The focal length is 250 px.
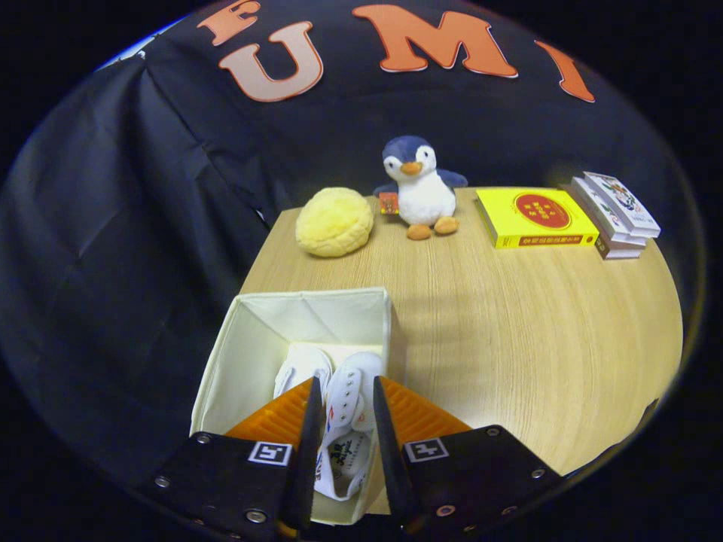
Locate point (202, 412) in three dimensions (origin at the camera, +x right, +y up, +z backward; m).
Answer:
(-0.172, -0.177, -0.186)

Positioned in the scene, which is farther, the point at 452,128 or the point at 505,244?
the point at 452,128

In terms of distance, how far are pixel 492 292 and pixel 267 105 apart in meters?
0.814

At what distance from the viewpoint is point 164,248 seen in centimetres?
65.0

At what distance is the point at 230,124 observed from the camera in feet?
2.007

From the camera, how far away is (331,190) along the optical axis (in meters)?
0.511

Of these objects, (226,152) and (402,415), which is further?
(226,152)

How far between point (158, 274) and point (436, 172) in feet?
2.873

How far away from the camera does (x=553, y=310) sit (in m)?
0.318

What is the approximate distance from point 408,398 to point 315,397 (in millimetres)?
49

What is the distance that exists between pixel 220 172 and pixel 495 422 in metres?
1.075

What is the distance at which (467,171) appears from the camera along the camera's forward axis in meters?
0.625

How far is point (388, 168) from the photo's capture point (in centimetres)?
43.3

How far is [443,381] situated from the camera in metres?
0.304

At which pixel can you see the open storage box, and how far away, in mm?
[229,369], 242 mm

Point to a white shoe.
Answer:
(349, 410)

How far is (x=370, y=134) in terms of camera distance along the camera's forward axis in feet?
1.980

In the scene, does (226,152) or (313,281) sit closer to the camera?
(313,281)

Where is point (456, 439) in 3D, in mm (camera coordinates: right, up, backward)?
(37, -70, -66)
